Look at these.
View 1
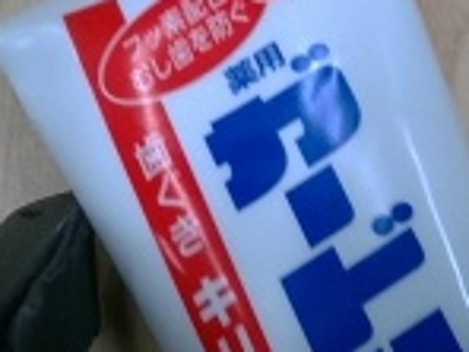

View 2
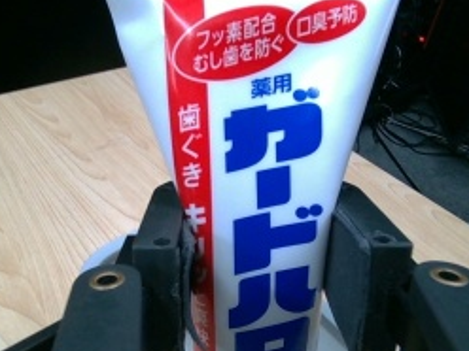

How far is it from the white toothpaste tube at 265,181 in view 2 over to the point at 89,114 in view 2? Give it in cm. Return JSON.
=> {"value_cm": 42.5}
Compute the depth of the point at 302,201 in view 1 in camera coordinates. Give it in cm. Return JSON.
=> {"value_cm": 7.8}
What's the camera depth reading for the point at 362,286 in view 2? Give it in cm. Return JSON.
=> {"value_cm": 7.5}
